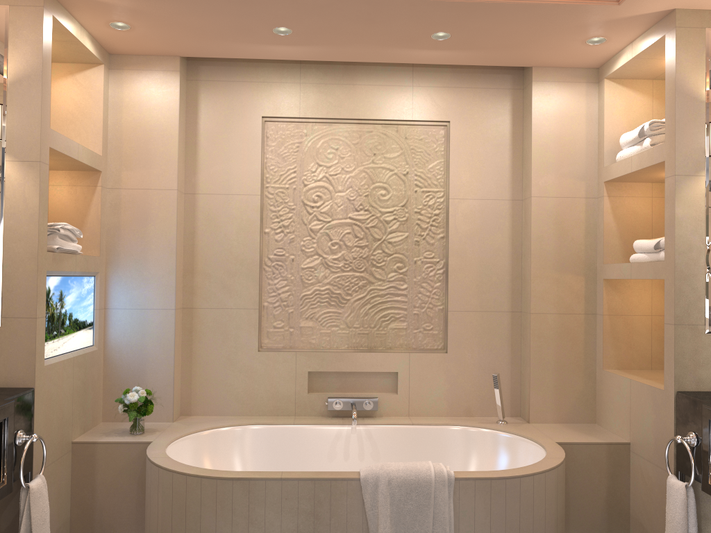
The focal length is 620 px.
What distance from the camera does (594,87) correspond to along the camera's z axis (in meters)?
3.41

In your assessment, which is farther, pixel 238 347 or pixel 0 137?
pixel 238 347

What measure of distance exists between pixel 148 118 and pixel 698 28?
2674 millimetres

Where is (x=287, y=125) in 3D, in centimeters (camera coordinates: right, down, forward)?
(-39, -80, 350)

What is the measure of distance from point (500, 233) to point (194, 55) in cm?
195

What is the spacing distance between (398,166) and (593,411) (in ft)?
5.70

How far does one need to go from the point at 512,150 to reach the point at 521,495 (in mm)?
1926

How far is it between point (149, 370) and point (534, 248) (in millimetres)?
2181

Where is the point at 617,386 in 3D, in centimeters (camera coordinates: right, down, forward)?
(133, 61, 313)

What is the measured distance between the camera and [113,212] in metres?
3.28

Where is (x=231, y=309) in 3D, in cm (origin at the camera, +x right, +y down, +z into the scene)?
(-69, 24, 344)

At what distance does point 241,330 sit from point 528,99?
206cm

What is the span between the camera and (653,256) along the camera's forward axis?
288cm

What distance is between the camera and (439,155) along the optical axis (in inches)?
139

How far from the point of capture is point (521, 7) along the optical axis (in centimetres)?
266

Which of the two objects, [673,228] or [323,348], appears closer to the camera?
[673,228]

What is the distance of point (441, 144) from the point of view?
354 cm

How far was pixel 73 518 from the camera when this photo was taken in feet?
9.41

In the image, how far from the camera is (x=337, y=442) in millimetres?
3272

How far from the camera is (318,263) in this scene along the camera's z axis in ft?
11.5

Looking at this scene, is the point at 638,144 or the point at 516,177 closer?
the point at 638,144

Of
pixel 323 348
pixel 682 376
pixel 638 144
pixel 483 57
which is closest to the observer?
pixel 682 376

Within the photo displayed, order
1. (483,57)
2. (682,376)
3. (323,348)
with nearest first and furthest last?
1. (682,376)
2. (483,57)
3. (323,348)
